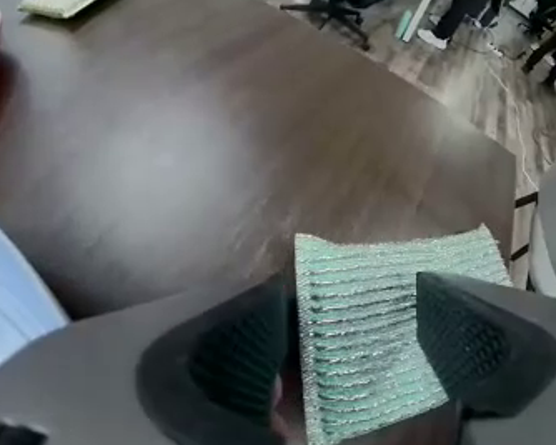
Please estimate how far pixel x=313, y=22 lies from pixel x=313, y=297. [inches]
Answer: 73.4 in
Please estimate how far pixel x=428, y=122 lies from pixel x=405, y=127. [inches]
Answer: 1.1 in
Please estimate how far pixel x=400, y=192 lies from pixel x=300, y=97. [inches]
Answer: 4.0 in
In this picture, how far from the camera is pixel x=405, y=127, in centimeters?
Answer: 17.2 cm
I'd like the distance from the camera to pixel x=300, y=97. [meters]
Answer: 0.174 m
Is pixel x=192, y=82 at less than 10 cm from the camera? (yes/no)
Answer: no
